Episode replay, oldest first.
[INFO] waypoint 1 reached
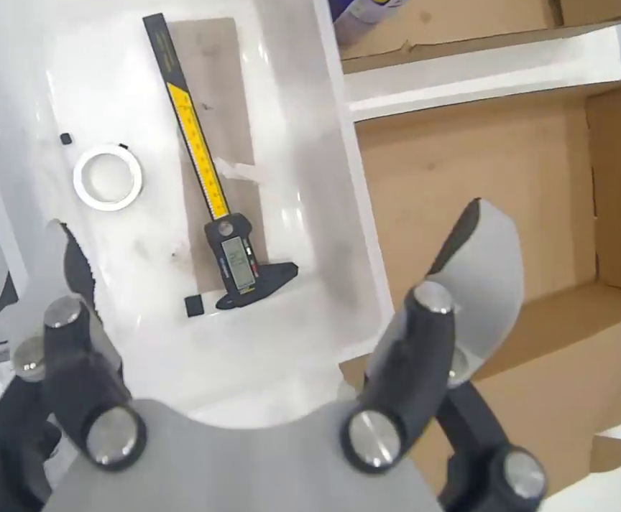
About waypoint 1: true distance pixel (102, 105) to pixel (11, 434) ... 23.3 centimetres
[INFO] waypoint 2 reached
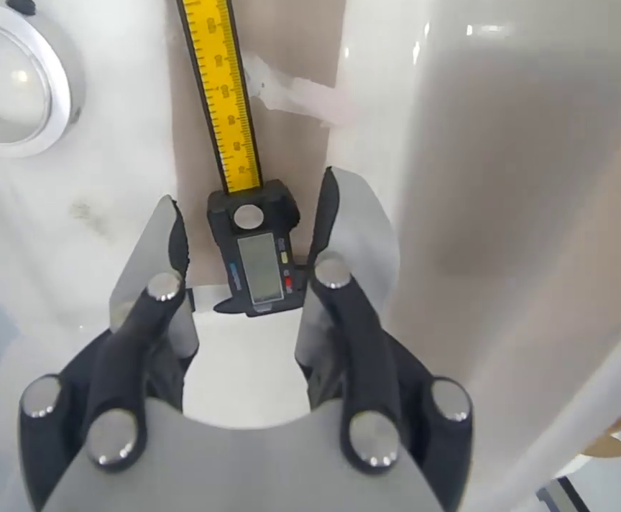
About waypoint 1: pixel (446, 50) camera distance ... 27.4 centimetres
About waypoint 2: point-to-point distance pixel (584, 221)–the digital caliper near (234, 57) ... 9.8 centimetres
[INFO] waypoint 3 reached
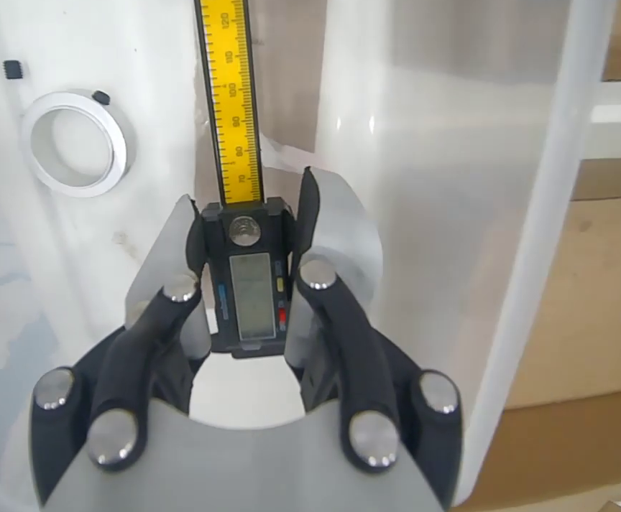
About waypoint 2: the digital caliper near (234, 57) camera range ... 9.6 centimetres
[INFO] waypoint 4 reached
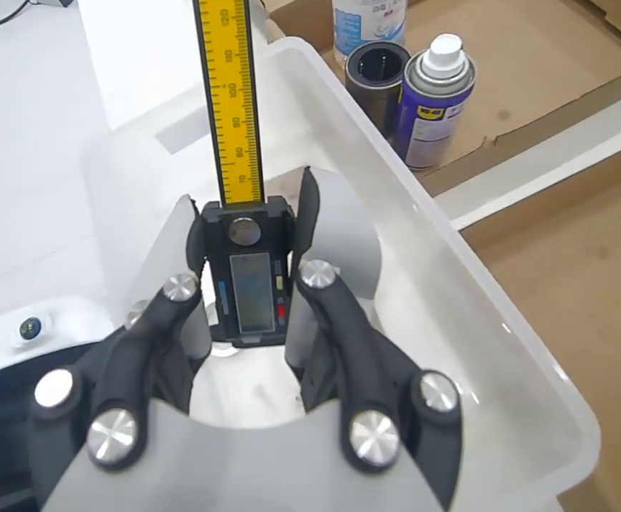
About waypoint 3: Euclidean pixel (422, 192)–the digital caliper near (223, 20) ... 9.8 centimetres
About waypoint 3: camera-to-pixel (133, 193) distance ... 16.1 centimetres
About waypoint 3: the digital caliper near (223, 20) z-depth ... 8.4 centimetres
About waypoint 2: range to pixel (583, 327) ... 8.8 centimetres
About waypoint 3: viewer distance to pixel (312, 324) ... 8.7 centimetres
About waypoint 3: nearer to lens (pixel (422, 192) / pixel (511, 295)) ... pixel (511, 295)
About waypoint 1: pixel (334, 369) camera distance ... 33.8 centimetres
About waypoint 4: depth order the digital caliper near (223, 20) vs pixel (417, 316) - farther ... pixel (417, 316)
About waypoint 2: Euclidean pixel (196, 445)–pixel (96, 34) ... 11.4 centimetres
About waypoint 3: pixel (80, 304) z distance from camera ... 19.0 centimetres
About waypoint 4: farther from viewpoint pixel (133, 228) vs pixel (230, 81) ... pixel (133, 228)
